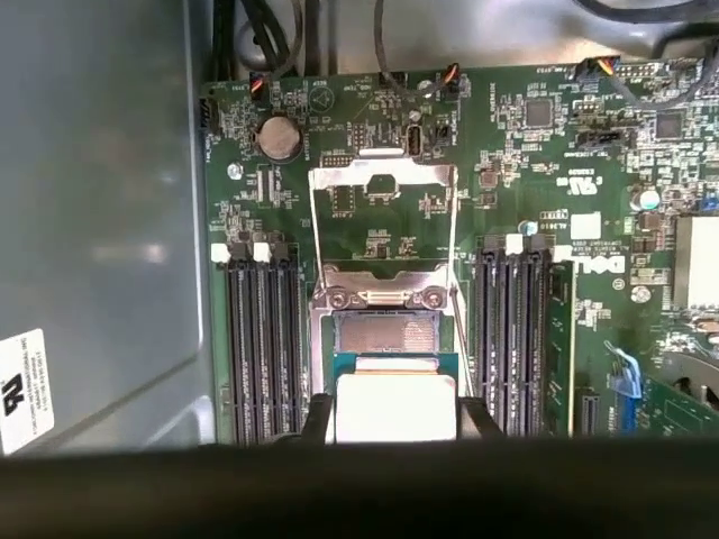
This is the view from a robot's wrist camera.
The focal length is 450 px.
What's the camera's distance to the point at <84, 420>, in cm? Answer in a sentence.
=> The camera is separated from the point at <84, 420> by 14.0cm.
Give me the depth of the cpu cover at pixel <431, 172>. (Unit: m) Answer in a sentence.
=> The cpu cover at pixel <431, 172> sits 0.211m from the camera.
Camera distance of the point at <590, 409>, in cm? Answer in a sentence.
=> The range from the camera to the point at <590, 409> is 20.6cm.
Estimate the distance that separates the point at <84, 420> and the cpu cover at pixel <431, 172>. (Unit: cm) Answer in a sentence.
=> The vector from the point at <84, 420> to the cpu cover at pixel <431, 172> has a length of 17.0cm.
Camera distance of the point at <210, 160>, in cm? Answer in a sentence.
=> From the lens, the point at <210, 160> is about 22.1cm away.
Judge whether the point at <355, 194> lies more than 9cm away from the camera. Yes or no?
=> Yes.
